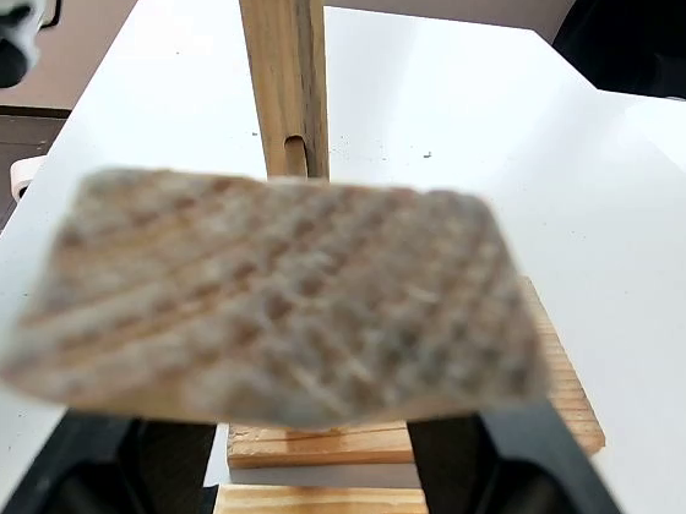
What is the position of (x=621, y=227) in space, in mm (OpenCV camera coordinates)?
(294, -31, 415)

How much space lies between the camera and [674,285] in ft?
1.209

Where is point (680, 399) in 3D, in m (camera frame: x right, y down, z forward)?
(0.253, 0.107, 0.288)

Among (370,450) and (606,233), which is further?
(606,233)

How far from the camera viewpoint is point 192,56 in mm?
520

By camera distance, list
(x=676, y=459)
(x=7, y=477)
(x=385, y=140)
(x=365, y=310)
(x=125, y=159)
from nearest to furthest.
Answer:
(x=365, y=310) < (x=7, y=477) < (x=676, y=459) < (x=125, y=159) < (x=385, y=140)

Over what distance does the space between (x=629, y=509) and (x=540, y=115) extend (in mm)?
491

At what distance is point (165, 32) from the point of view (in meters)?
0.556

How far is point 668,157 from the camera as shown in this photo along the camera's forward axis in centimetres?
53.1

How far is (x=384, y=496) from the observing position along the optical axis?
7.81 inches

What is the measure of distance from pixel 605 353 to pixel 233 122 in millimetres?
427

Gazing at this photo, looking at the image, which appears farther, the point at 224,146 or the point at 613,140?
the point at 613,140

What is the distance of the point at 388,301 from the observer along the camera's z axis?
71 mm

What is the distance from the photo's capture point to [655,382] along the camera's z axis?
11.58 inches

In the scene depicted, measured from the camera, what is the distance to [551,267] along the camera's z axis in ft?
1.178

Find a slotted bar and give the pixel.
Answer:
(286,67)

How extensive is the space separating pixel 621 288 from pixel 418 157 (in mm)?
238

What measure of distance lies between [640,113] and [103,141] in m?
0.749
